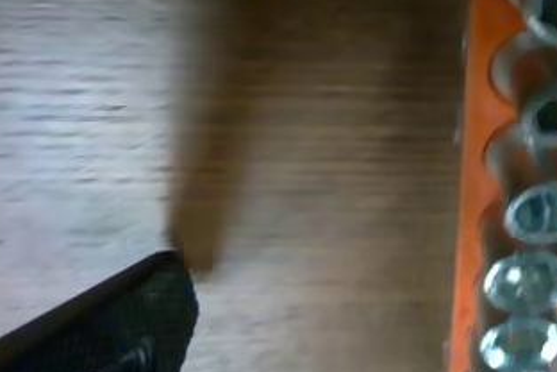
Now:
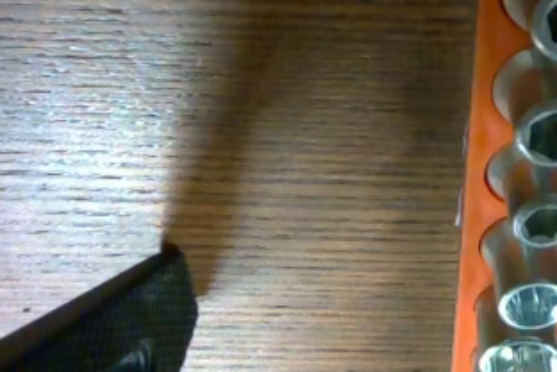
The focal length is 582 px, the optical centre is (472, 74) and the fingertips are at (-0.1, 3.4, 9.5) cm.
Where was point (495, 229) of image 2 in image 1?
[500, 135]
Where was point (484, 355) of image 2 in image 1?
[489, 274]
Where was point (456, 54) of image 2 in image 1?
out of view
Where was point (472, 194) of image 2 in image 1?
[473, 100]
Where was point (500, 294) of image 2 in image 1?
[507, 202]
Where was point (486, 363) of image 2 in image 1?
[491, 284]
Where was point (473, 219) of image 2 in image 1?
[475, 129]
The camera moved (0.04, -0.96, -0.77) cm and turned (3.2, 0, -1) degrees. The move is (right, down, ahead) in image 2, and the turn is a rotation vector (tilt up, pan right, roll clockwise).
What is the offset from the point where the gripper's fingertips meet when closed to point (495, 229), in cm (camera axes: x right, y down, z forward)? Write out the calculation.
Same point in image 1: (500, 135)
Lens distortion: small
Corrected for the turn = (500, 135) rotated by (-3.2, 0, 1) degrees = (499, 169)
Disparity in y = 169 − 229 = -60 px
Pixels from centre = 169 − 74 = 95 px
Depth = (focal length × move down − pixels from centre × move ahead) ÷ disparity = (582 × (-0.96) − 95 × (-0.77)) ÷ (-60) = (-558.72 − (-73.15)) ÷ (-60) = -485.57 ÷ (-60) = 8.1 cm
Right of the camera = (x − centre x) × depth ÷ focal length = (495 − 472) × 8.1 ÷ 582 = 0.3 cm
Down from the camera = (y − centre y) × depth ÷ focal length = (229 − 74) × 8.1 ÷ 582 = 2.2 cm
From the fingertips = (right, down, depth) − fingertips = (0.3, 2.2, 8.1) − (-0.1, 3.4, 9.5) = (0.4, -1.2, -1.4) cm
If I closed now, would that point be between the fingertips? maybe
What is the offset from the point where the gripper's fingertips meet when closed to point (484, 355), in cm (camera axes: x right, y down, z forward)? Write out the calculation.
Same point in image 1: (489, 274)
Lens distortion: small
Corrected for the turn = (489, 274) rotated by (-3.2, 0, 1) degrees = (486, 311)
Disparity in y = 311 − 355 = -44 px
Pixels from centre = 311 − 74 = 237 px
Depth = (focal length × move down − pixels from centre × move ahead) ÷ disparity = (582 × (-0.96) − 237 × (-0.77)) ÷ (-44) = (-558.72 − (-182.49)) ÷ (-44) = -376.23 ÷ (-44) = 8.6 cm
Right of the camera = (x − centre x) × depth ÷ focal length = (484 − 472) × 8.6 ÷ 582 = 0.2 cm
Down from the camera = (y − centre y) × depth ÷ focal length = (355 − 74) × 8.6 ÷ 582 = 4.2 cm
From the fingertips = (right, down, depth) − fingertips = (0.2, 4.2, 8.6) − (-0.1, 3.4, 9.5) = (0.3, 0.8, -0.9) cm
If I closed now, would that point be between the fingertips? yes
